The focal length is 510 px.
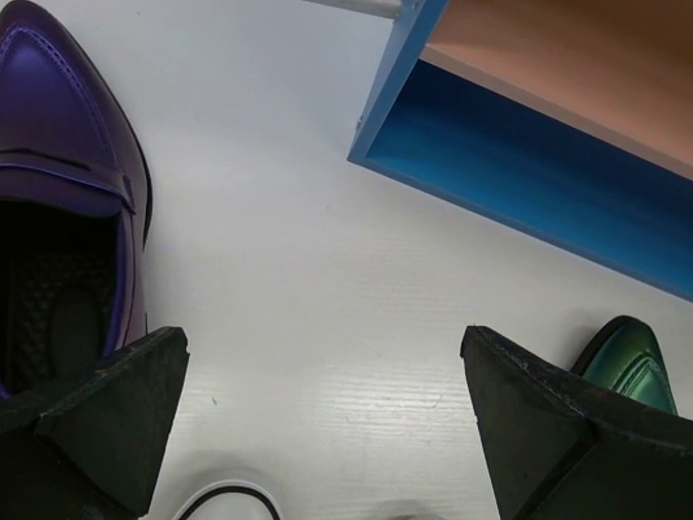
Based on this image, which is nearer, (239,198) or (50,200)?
(50,200)

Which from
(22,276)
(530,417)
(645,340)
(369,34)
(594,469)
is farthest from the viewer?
(369,34)

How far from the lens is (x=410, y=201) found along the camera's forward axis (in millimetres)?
429

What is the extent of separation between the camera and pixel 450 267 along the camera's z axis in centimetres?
41.7

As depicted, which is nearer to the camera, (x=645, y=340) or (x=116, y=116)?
(x=116, y=116)

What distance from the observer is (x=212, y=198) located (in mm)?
384

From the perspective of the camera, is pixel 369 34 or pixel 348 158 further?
pixel 369 34

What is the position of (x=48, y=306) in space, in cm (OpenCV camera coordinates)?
(-17.7, 2.8, 29.8)

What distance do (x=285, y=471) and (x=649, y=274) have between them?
36.0 centimetres

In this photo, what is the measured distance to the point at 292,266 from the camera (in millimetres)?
382

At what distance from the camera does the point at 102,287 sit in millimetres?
309

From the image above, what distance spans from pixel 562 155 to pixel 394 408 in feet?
0.94

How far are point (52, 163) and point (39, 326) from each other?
94 millimetres

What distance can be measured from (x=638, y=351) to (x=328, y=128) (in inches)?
11.71

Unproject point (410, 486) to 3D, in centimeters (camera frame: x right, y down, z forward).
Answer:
(4.5, 15.8, 34.8)

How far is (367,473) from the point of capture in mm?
344

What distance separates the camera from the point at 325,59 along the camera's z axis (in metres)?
0.45

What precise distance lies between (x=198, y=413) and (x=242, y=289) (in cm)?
9.0

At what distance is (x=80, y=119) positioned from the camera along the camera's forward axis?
32.1 centimetres

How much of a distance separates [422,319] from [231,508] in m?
0.19

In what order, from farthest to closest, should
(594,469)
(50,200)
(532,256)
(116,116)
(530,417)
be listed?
1. (532,256)
2. (116,116)
3. (50,200)
4. (530,417)
5. (594,469)

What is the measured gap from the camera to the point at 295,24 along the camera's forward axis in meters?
0.46

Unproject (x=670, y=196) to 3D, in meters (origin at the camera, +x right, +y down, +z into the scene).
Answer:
(0.314, -0.062, 0.494)
